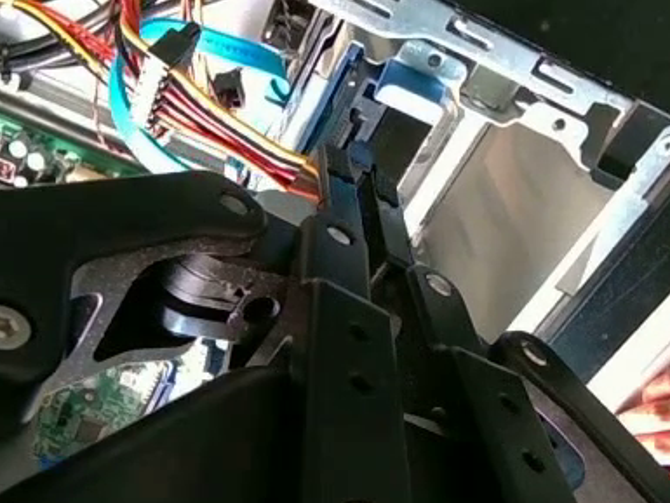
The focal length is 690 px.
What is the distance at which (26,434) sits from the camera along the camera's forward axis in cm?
7.2

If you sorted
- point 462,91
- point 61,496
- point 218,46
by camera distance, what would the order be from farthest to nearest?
point 218,46
point 462,91
point 61,496

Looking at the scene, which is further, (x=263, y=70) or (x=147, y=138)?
(x=263, y=70)

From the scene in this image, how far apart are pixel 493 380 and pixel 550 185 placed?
162mm

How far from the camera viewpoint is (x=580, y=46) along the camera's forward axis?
0.483ft

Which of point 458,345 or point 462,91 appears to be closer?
point 458,345

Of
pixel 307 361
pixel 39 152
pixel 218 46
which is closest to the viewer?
pixel 307 361

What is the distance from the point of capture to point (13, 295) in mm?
74

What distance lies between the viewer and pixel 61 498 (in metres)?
0.061

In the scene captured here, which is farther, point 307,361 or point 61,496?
point 307,361

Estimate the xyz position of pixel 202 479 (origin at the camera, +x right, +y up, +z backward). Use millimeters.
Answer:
(-14, -23, -70)

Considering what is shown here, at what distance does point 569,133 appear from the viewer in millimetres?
174

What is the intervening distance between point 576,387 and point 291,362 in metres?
0.057

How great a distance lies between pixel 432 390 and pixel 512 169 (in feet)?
0.664

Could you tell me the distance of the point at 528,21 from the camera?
0.474 feet

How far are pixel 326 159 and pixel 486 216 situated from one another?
0.519ft

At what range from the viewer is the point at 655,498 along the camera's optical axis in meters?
0.099

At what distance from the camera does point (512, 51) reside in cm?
15.3

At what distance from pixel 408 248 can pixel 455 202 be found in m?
0.208

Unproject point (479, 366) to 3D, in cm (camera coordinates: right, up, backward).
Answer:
(2.1, -1.7, -10.4)

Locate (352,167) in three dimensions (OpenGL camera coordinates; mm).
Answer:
(4, 19, -158)

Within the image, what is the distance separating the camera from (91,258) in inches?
3.34

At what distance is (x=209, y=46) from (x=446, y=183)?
17.6 centimetres
